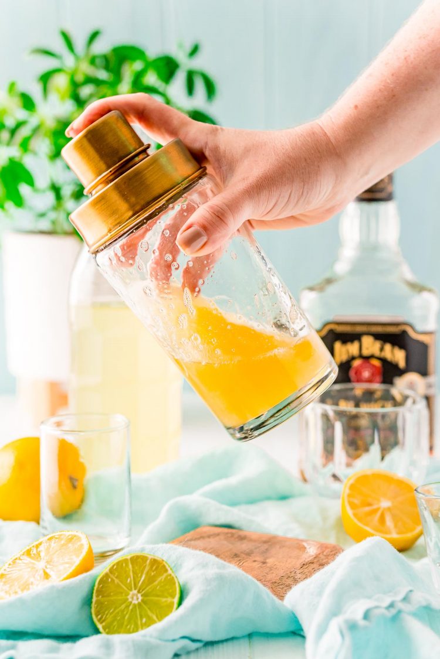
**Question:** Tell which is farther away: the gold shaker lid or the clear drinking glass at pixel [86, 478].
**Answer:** The clear drinking glass

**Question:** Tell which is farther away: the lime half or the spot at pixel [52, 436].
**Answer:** The spot at pixel [52, 436]

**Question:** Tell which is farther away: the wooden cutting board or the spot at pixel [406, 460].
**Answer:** The spot at pixel [406, 460]

